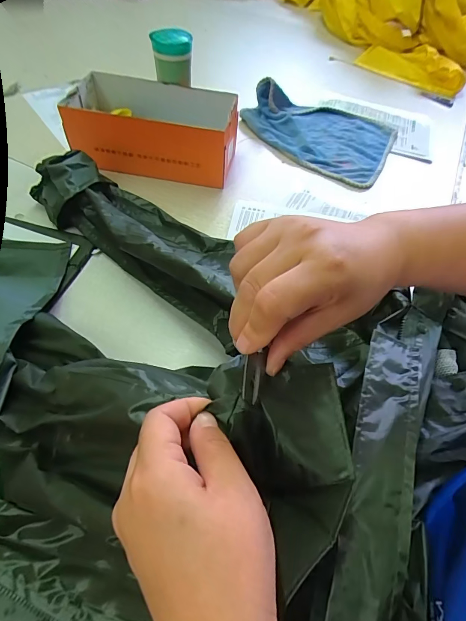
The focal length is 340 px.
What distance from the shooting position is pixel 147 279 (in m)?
0.498

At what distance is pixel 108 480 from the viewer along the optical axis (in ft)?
0.845

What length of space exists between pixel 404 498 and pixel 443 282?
16.2 centimetres

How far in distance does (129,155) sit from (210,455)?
2.034 feet

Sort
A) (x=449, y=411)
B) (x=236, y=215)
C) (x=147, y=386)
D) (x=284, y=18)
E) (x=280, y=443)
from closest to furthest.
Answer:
(x=280, y=443) < (x=147, y=386) < (x=449, y=411) < (x=236, y=215) < (x=284, y=18)

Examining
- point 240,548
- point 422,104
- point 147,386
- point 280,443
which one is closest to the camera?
point 240,548

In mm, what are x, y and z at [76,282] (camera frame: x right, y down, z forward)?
(-236, -42, 518)

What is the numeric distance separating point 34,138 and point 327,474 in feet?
2.779

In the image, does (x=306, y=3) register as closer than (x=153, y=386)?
No

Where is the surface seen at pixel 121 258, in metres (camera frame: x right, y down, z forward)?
(-0.173, -0.081, 0.532)

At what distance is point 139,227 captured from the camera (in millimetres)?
511

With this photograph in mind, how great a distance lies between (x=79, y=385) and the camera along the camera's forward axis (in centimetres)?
28.1

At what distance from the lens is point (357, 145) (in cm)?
82.7

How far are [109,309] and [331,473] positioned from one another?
1.288 feet

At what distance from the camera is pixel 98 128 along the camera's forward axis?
23.69 inches

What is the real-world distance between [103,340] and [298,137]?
2.097ft

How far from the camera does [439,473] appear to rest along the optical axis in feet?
1.188

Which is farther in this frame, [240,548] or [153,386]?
[153,386]

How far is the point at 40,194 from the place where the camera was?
0.580m

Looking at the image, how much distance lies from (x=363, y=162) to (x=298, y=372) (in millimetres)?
719

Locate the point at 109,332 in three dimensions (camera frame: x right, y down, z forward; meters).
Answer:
(-0.173, 0.031, 0.479)

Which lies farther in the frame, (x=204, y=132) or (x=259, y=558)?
(x=204, y=132)

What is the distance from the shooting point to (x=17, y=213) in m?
0.597
